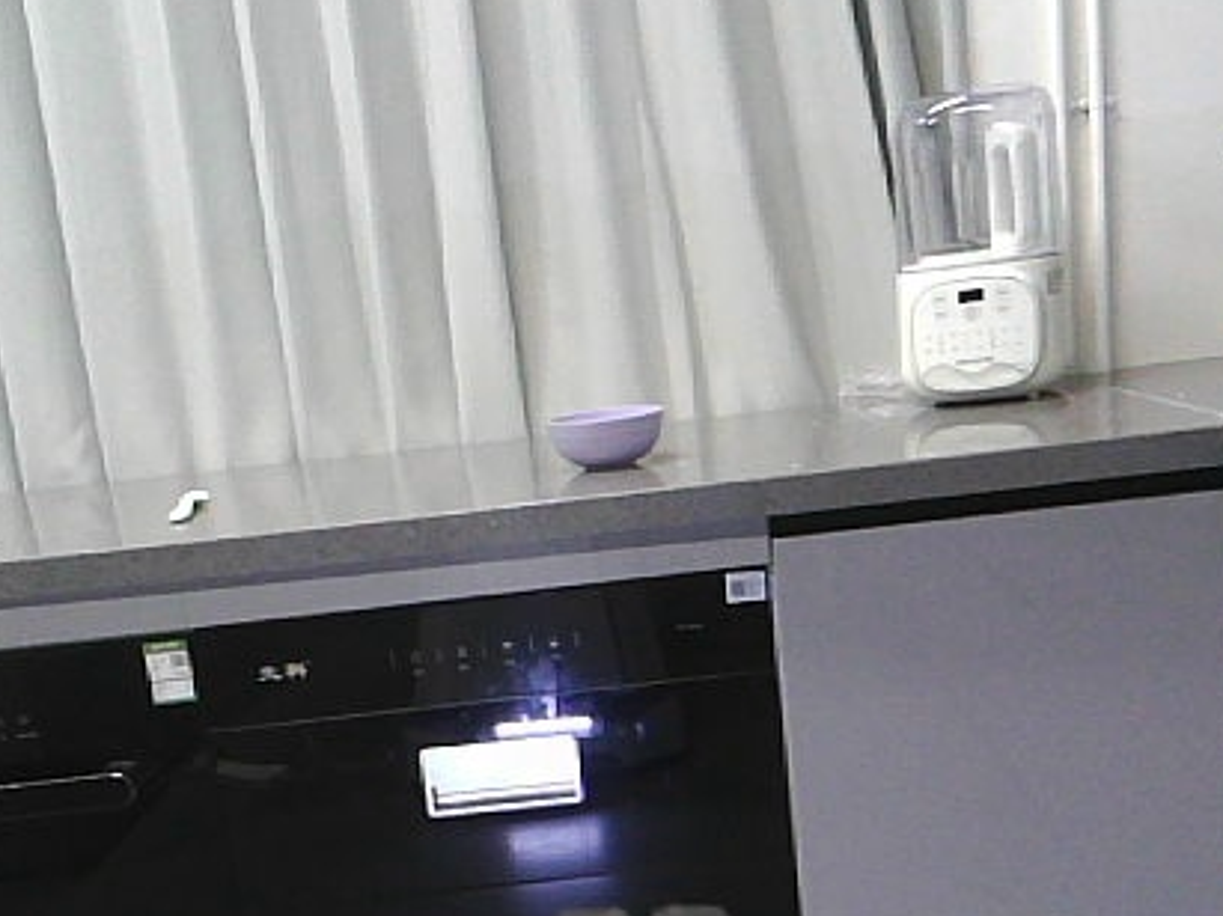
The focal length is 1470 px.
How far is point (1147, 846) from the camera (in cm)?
149.7
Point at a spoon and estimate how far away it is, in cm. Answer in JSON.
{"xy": [188, 507], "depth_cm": 165.6}
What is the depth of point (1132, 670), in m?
1.45
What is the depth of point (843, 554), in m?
1.42
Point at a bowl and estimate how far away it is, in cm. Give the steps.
Location: (605, 435)
Edges: (556, 445), (659, 433)
Size in the image = √((659 - 556)² + (445 - 433)²) = 104 px
True size ≈ 11.3 cm
Distance from the camera = focal length × true size / size in the image = 1470 × 11.3 / 104 = 159.7 cm
